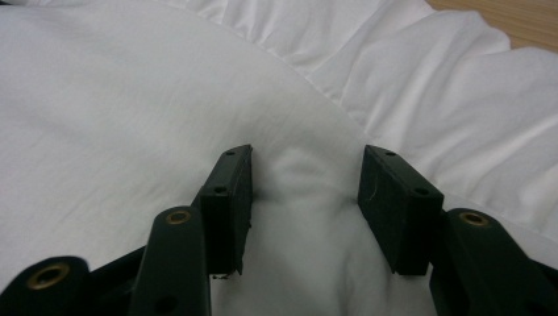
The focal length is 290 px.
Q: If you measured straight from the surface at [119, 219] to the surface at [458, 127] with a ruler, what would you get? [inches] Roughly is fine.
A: 6 inches
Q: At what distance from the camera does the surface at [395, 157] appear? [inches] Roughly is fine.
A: 4 inches
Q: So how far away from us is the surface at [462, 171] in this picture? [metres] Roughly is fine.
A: 0.10 metres
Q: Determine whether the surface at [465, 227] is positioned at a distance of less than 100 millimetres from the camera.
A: Yes
